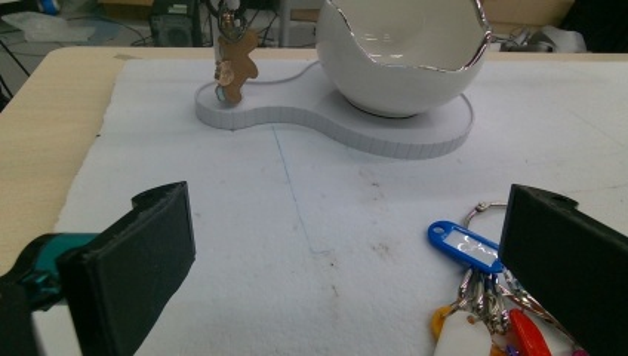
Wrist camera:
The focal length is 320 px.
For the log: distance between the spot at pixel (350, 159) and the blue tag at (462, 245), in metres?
~0.101 metres
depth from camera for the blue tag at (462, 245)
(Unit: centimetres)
~18.7 centimetres
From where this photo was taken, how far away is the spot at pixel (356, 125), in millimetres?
~259 millimetres
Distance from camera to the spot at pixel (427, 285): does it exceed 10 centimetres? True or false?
true
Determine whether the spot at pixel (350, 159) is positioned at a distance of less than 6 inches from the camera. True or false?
false
